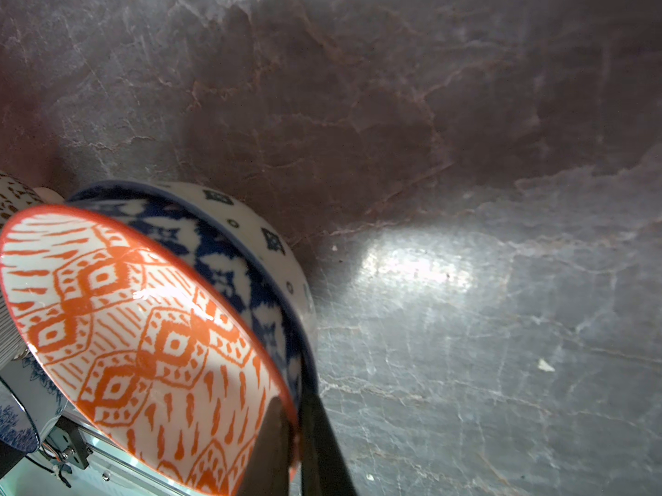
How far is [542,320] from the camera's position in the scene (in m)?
0.132

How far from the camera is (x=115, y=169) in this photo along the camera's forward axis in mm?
157

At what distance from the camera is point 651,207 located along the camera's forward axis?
4.25 inches

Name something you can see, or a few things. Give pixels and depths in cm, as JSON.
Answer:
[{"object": "blue patterned bowl", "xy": [237, 263], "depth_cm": 7.7}]

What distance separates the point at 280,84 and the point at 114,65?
86 mm

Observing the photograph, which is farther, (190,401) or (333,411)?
(333,411)

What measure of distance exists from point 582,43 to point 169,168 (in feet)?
0.527

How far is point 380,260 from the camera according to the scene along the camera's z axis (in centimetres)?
13.7

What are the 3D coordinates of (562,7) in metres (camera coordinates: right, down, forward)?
(0.063, -0.062, 0.092)

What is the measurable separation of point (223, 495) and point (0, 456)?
1.277ft

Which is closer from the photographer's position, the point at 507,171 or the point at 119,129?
the point at 507,171

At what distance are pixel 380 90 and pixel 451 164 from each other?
3.5 centimetres

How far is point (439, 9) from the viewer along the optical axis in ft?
0.322

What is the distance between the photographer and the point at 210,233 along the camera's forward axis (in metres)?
0.078

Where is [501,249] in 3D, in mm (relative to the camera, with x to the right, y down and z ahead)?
(62, 0, 124)

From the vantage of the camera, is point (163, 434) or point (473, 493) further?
point (473, 493)

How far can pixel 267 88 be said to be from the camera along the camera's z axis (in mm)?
120

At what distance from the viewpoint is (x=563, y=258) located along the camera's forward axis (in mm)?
120
